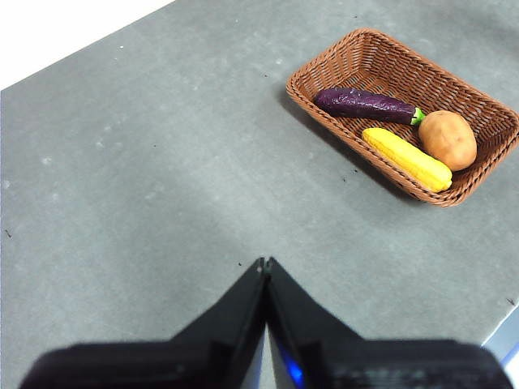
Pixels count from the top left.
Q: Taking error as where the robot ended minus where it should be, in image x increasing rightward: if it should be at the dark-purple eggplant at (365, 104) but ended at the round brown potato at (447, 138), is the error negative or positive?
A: positive
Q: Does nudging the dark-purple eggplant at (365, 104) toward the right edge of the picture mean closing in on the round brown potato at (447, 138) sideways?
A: yes
